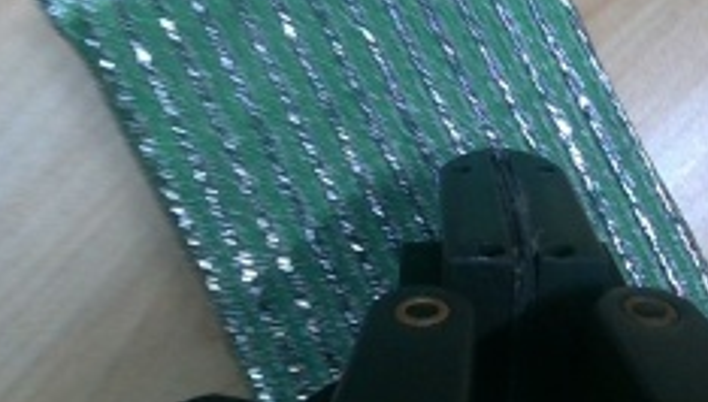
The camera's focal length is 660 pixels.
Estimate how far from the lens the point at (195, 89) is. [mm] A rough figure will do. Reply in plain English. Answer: Relative to the camera, the point at (195, 89) sits at a depth of 126mm.
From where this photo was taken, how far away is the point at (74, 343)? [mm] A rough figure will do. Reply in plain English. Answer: The range from the camera to the point at (74, 343) is 127mm.
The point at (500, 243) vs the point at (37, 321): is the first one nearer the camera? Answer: Yes
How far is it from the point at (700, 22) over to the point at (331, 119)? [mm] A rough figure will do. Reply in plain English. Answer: The point at (700, 22) and the point at (331, 119) sit about 83mm from each other.
